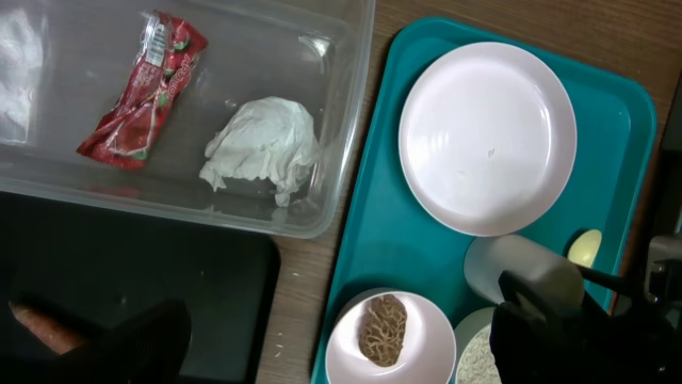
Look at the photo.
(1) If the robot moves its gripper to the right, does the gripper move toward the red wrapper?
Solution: no
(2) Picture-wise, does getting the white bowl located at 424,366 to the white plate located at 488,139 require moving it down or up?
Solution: up
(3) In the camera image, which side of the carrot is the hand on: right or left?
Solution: right
